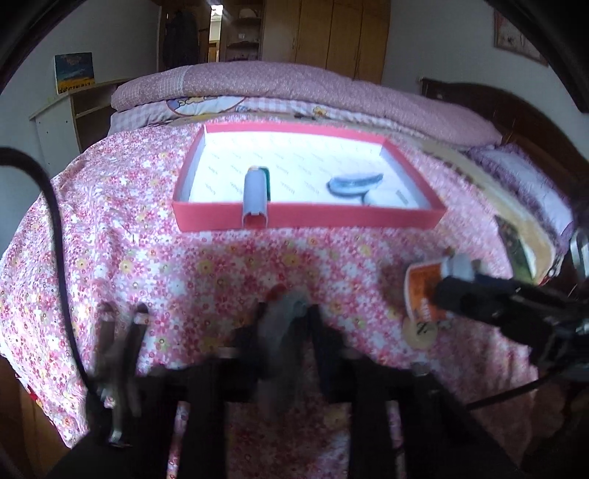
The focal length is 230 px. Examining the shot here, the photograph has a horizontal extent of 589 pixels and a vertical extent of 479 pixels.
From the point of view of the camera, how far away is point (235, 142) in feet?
0.929

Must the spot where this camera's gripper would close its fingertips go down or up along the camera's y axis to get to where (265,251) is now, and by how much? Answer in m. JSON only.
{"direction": "up", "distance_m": 0.035}

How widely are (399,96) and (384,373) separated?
3.604ft

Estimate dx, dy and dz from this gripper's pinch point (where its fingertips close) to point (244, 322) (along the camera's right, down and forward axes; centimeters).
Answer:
(-2.7, 1.2, 1.4)

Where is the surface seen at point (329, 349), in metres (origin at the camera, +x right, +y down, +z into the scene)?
(0.018, 0.040, 0.086)

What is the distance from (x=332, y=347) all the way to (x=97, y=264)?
0.171 metres

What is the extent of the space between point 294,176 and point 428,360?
228 millimetres

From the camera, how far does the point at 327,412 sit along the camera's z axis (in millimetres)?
112

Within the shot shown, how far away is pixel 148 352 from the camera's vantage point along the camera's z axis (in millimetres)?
120

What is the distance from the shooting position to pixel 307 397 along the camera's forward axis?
0.117 meters

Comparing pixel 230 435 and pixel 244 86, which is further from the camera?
pixel 244 86

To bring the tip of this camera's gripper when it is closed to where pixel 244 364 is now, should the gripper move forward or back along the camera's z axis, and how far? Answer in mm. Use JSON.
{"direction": "back", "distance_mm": 52}

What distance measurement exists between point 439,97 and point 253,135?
222.0 centimetres

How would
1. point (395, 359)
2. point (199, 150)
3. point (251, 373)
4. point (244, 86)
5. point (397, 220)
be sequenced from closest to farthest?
1. point (251, 373)
2. point (395, 359)
3. point (397, 220)
4. point (199, 150)
5. point (244, 86)

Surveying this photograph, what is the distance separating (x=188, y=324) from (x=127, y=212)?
13.8cm

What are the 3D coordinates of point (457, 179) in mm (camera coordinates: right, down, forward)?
(391, -164, 384)

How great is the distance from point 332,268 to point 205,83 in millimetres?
736

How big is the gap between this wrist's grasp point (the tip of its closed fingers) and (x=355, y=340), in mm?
57

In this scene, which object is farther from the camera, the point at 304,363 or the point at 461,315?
the point at 304,363

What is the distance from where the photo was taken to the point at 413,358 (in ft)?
0.450

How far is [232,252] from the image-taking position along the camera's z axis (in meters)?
0.177

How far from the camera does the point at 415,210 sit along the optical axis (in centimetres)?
19.7

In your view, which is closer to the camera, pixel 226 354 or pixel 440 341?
pixel 226 354

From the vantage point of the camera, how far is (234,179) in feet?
0.758

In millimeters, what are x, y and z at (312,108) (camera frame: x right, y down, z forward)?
(96, -509, 679)

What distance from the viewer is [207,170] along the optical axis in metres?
0.239

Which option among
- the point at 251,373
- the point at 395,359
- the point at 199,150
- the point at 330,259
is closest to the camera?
the point at 251,373
